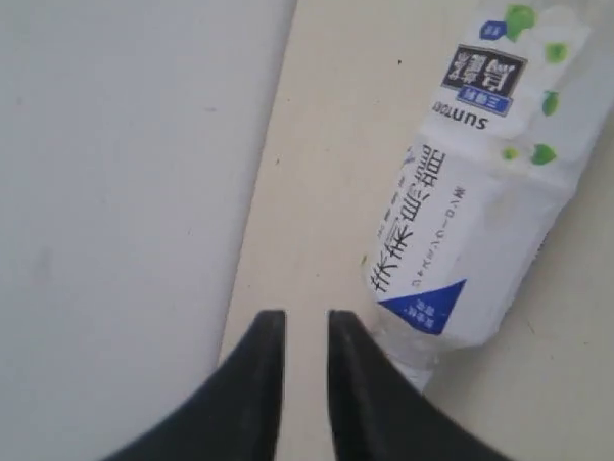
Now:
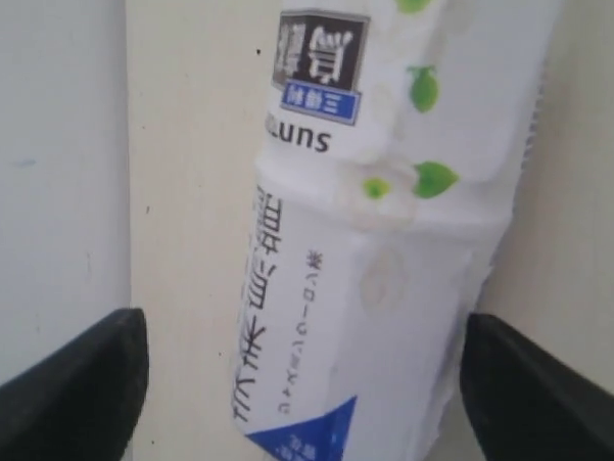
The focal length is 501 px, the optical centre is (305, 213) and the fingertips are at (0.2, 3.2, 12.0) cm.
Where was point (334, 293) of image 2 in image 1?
[469, 214]
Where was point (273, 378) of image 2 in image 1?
[411, 264]
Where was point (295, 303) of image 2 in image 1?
[439, 218]
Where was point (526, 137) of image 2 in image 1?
[593, 146]
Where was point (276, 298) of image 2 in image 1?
[424, 215]
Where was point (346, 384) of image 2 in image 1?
[463, 270]
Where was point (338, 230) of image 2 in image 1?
[480, 175]
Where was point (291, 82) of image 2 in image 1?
[468, 86]
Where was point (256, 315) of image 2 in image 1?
[407, 224]
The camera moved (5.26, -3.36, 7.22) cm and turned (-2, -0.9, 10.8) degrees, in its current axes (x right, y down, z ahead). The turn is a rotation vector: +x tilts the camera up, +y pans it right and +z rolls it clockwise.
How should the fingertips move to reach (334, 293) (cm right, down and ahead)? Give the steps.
Match in image 1: (469, 214)
Lens distortion: small
Corrected for the turn = (469, 214) rotated by (2, 0.9, -10.8) degrees = (474, 165)
Shift in x = 474 − 334 = 140 px
Pixels from centre = 474 − 305 = 169 px
Depth = (focal length × move right − pixels from centre × move ahead) / shift = (501 × 5.26 − 169 × 7.22) / 140 = (2635.26 − 1220.18) / 140 = 1415.08 / 140 = 10.1 cm
Right of the camera = (x − centre x) × depth / focal length = (334 − 305) × 10.1 / 501 = 0.6 cm
Down from the camera = (y − centre y) × depth / focal length = (293 − 213) × 10.1 / 501 = 1.6 cm
Offset = (right, down, depth) − fingertips = (0.6, 1.6, 10.1) − (0.2, 3.2, 12.0) = (0.4, -1.6, -1.9) cm
Between the fingers? no
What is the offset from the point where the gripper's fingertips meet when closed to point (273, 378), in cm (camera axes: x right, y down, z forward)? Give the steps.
Match in image 1: (411, 264)
Lens distortion: small
Corrected for the turn = (411, 264) rotated by (2, 0.9, -10.8) degrees = (425, 225)
Shift in y = 225 − 378 = -153 px
Pixels from centre = 225 − 213 = 12 px
Depth = (focal length × move down − pixels from centre × move ahead) / shift = (501 × (-3.36) − 12 × 7.22) / (-153) = (-1683.36 − 86.64) / (-153) = -1770 / (-153) = 11.6 cm
Right of the camera = (x − centre x) × depth / focal length = (273 − 305) × 11.6 / 501 = -0.7 cm
Down from the camera = (y − centre y) × depth / focal length = (378 − 213) × 11.6 / 501 = 3.8 cm
Offset = (right, down, depth) − fingertips = (-0.7, 3.8, 11.6) − (0.2, 3.2, 12.0) = (-0.9, 0.6, -0.4) cm
Between the fingers? yes
